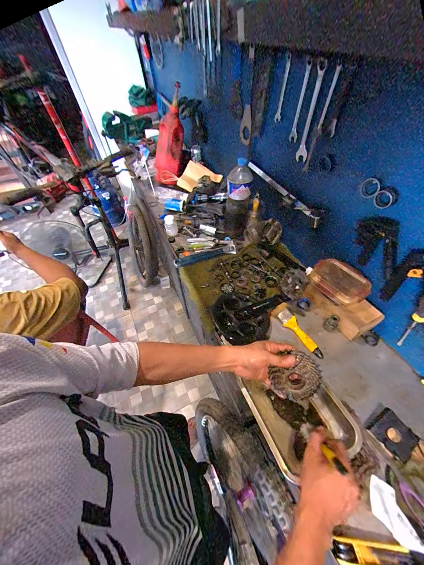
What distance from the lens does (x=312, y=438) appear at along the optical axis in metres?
0.404

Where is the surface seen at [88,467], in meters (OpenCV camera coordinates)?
(-0.124, 0.185, 0.215)

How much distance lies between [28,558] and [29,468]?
5.0cm

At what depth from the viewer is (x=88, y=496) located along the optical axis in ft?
0.654

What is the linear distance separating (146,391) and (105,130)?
1.870 meters

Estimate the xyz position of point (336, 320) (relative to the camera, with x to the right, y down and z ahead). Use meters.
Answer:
(0.355, 0.108, 0.608)

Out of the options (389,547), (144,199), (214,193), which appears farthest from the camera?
(144,199)

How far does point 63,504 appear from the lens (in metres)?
0.176

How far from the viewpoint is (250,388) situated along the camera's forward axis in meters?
0.536

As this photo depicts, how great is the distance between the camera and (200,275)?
2.617 ft

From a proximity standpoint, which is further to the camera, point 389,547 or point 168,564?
point 389,547

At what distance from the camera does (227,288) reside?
2.469ft

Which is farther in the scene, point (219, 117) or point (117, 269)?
point (117, 269)

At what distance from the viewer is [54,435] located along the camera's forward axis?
0.200 meters

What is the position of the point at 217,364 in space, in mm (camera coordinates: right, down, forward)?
(11, 171, 447)

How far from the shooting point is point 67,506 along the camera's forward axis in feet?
0.583

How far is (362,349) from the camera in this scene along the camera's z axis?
0.599 meters

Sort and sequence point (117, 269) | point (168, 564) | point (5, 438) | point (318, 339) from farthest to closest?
point (117, 269) > point (318, 339) > point (168, 564) > point (5, 438)

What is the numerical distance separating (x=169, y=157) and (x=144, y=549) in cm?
125.2

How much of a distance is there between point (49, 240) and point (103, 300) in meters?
0.900

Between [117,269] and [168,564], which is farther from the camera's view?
[117,269]

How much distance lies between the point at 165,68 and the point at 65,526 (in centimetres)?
170.2

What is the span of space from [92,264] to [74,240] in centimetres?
33.6
